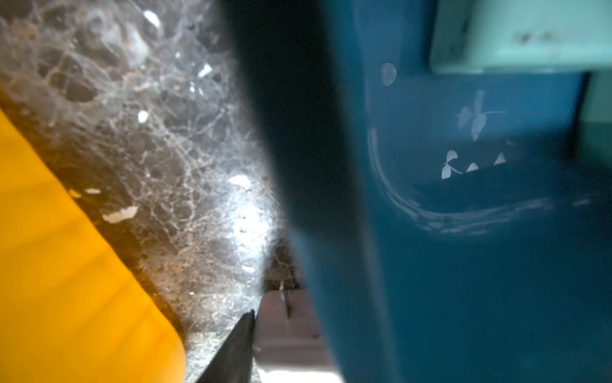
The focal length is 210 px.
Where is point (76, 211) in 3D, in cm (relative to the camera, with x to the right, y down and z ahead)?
(-9.5, 0.7, 9.0)

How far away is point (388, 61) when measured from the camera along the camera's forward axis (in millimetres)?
66

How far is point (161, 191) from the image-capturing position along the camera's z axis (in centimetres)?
8.8

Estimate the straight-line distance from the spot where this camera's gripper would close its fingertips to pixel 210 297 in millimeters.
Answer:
49

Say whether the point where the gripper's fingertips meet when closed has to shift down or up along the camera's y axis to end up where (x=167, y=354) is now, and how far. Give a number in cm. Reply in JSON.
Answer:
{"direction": "down", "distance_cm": 2.4}

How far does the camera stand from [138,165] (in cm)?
8.4

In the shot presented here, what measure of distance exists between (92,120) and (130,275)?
0.067m

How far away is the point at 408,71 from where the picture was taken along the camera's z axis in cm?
6.6

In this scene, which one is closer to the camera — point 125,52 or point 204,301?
point 125,52

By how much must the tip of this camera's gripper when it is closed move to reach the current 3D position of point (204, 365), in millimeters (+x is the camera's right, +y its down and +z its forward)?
(-60, 47, 35)

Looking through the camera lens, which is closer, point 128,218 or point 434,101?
point 434,101

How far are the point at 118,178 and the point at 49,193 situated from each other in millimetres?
25

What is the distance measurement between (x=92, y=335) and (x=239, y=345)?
0.058m

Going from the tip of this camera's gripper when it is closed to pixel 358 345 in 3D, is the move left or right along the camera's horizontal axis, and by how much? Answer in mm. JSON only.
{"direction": "right", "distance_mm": 20}

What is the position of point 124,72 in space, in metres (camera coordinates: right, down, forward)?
(-0.060, -0.038, 0.072)

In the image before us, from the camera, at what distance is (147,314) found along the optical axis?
0.345 ft

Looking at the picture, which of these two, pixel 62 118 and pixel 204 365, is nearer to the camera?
pixel 62 118

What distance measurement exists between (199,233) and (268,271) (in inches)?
1.37

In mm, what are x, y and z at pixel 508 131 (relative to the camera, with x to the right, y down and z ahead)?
(68, -19, 71)

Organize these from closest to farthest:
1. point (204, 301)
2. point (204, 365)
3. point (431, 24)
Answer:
1. point (431, 24)
2. point (204, 301)
3. point (204, 365)

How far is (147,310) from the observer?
10.6 centimetres

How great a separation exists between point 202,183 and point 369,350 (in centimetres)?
8.1

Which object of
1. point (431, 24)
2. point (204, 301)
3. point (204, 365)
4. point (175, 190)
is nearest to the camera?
point (431, 24)

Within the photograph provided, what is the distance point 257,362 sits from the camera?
3.23 inches

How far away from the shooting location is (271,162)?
0.262ft

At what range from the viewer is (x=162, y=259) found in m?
0.101

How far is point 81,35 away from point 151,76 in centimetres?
2.3
